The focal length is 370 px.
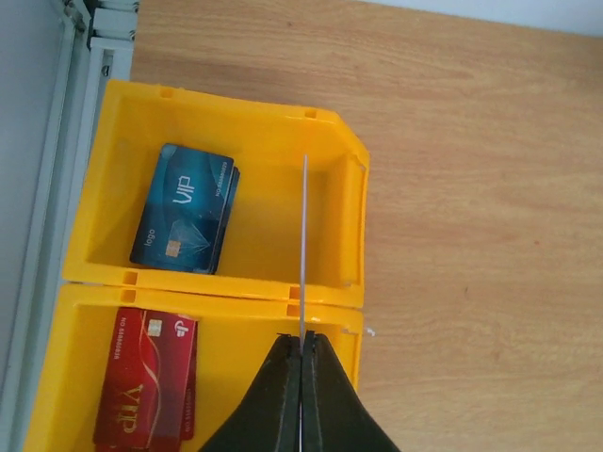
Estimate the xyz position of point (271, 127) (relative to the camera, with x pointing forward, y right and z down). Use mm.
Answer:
(245, -18, -64)

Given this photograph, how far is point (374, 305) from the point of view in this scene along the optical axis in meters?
0.295

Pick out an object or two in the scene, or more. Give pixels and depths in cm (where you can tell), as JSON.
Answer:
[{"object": "thin credit card", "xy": [304, 235]}, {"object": "blue VIP card", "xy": [184, 221], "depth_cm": 26.4}, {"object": "red VIP card", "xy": [146, 391], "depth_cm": 24.6}, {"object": "yellow bin", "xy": [236, 104], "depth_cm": 23.0}]

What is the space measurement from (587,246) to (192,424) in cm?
37.1

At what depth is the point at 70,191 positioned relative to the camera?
308 millimetres

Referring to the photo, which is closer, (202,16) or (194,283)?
(194,283)

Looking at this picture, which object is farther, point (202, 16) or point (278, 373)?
point (202, 16)

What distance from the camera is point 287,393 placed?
6.6cm

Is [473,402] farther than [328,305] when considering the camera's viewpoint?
Yes

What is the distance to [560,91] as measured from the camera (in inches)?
14.67

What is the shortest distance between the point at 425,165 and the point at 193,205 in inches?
8.00

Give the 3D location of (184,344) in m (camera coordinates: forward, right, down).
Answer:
(0.255, -0.079, 0.084)

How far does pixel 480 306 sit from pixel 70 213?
352 mm

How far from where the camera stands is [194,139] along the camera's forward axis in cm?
26.7

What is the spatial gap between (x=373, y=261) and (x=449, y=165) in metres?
0.117

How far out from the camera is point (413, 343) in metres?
0.294

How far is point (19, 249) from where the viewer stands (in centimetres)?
28.2

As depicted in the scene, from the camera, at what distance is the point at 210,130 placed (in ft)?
0.831
